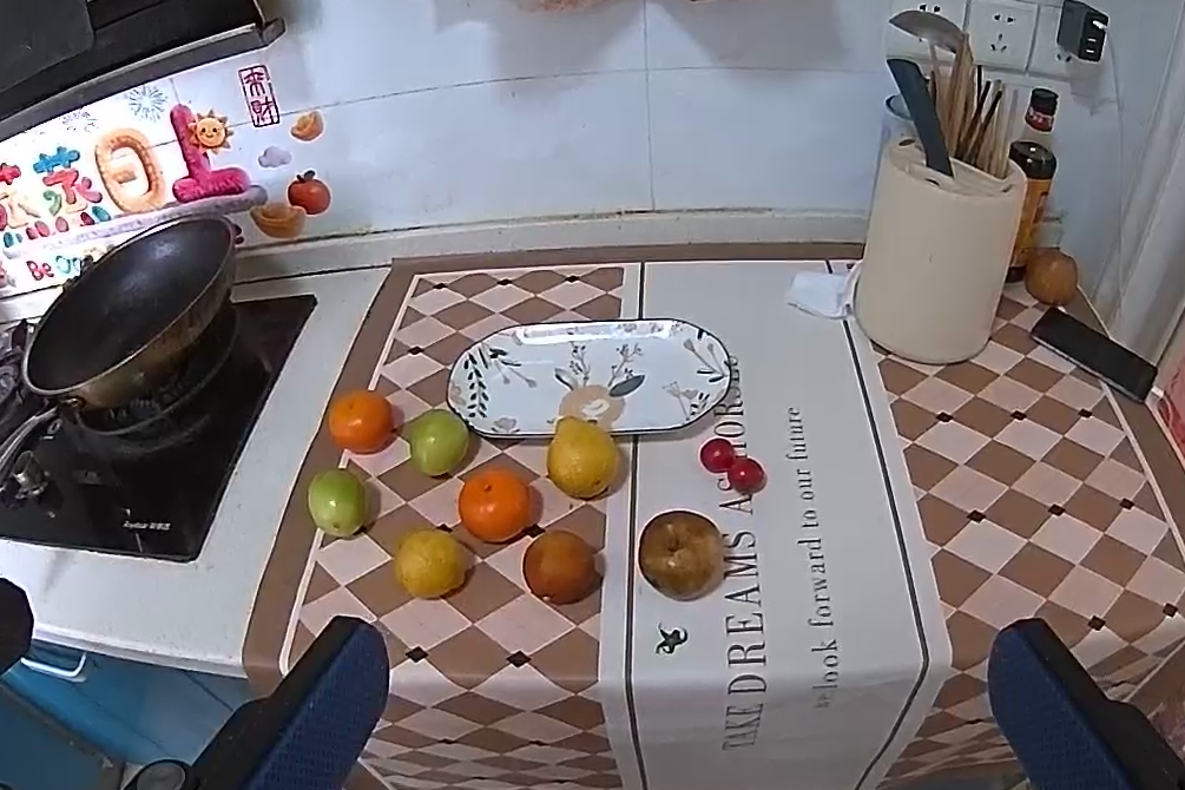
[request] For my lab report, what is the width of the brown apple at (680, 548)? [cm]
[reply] 6.4
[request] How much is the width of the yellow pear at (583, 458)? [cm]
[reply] 6.1
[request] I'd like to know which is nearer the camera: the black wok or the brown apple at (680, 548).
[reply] brown apple
